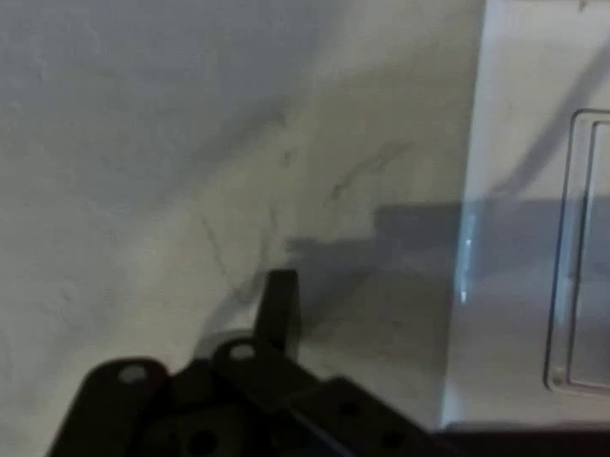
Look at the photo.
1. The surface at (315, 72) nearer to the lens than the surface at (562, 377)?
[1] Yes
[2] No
2
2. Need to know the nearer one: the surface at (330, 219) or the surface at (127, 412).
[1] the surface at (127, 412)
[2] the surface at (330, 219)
1
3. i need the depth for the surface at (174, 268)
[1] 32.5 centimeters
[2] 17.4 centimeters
2
